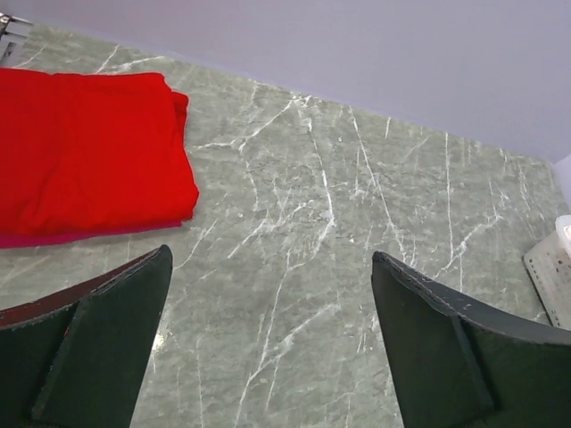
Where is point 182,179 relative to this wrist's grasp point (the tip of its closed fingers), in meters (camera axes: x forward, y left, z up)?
(0.271, 0.117, 0.062)

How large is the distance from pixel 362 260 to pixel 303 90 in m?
0.336

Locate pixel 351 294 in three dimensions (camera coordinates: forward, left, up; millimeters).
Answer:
(498, -95, -112)

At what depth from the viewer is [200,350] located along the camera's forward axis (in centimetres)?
39.7

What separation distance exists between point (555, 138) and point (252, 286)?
792 millimetres

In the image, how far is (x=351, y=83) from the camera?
2.107 ft

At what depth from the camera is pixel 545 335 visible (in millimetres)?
63

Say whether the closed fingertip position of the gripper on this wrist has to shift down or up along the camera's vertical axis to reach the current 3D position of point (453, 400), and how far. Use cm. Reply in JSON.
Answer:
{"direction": "down", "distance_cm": 2.3}

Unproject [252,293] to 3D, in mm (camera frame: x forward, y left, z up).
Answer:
(448, 41, -99)

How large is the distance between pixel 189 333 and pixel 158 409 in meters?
0.081

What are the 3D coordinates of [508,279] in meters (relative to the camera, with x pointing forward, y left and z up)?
(0.626, -0.405, -0.115)

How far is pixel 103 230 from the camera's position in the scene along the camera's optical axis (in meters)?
0.385

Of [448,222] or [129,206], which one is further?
[448,222]

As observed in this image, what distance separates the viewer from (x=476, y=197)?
69.7cm

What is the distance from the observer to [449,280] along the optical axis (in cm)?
57.5

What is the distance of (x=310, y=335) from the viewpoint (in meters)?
0.451

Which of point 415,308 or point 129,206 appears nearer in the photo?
point 415,308

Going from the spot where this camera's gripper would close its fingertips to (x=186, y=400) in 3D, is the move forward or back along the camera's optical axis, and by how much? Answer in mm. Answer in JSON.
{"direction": "forward", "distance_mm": 222}

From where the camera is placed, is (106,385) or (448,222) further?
(448,222)

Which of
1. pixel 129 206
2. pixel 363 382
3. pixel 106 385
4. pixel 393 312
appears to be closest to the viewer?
pixel 106 385

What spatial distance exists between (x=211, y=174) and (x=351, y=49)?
1.040 ft

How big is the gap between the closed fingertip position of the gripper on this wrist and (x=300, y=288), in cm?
33.7

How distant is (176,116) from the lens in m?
0.471

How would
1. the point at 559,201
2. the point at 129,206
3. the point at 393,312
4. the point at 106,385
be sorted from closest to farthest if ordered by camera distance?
the point at 106,385 → the point at 393,312 → the point at 129,206 → the point at 559,201

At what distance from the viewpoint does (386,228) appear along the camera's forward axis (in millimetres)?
577

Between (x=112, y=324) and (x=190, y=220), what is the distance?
0.370 m

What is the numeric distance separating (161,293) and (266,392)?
1.039 ft
